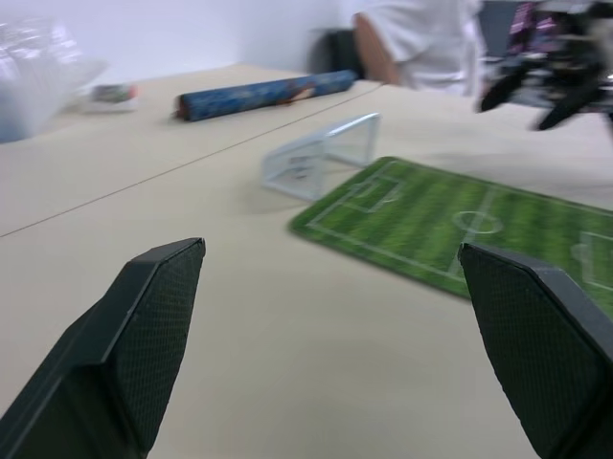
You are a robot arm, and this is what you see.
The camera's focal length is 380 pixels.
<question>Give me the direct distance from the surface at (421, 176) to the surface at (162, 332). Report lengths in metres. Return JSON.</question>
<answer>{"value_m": 0.337}</answer>
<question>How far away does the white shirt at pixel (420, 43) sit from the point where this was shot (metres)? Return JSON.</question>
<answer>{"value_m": 1.147}</answer>
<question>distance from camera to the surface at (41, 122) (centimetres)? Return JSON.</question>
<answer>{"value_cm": 42.6}</answer>
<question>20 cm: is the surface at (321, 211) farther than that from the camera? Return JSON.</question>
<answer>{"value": true}</answer>
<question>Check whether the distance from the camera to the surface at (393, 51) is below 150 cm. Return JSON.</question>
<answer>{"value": true}</answer>
